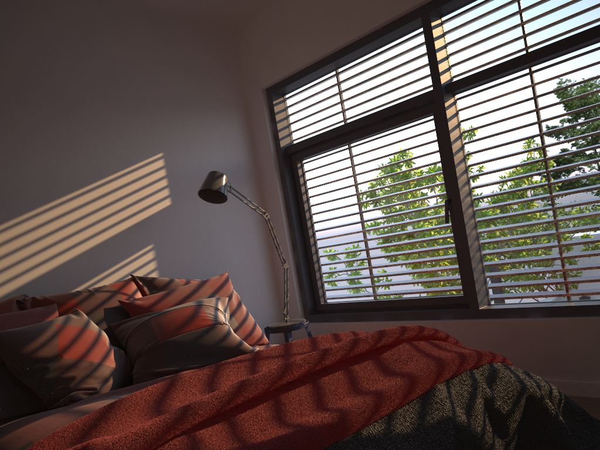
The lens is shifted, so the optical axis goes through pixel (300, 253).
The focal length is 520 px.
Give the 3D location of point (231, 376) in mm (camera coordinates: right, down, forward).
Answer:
(-250, 446, 1884)

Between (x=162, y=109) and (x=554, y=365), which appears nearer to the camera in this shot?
(x=554, y=365)

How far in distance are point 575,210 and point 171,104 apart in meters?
2.78

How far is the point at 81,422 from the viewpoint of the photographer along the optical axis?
1600mm

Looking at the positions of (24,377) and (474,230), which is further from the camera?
(474,230)

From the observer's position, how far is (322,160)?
4064 mm

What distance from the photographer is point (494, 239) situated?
3153mm

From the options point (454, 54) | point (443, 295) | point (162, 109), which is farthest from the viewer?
point (162, 109)

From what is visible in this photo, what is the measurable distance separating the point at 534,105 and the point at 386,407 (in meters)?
2.08

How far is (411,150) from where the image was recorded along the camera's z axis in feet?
11.4

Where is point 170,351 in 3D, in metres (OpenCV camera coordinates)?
(-0.62, 0.47, 2.48)

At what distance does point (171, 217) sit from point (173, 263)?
0.33 meters

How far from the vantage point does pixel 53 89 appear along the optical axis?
3.25 m

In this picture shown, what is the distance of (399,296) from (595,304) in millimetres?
1301

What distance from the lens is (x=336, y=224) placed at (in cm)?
405

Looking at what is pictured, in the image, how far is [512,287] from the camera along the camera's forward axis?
3114 mm

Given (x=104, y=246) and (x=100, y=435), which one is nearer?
(x=100, y=435)

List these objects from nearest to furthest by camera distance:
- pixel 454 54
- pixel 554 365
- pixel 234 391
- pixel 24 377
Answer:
pixel 234 391 → pixel 24 377 → pixel 554 365 → pixel 454 54

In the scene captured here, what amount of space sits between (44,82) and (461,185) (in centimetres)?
265

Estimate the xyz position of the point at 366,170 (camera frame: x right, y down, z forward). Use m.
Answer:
(0.48, -0.61, 3.77)

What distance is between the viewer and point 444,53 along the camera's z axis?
3208 millimetres

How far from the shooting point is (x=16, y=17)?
10.3 feet

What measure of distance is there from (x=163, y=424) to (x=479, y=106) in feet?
8.63
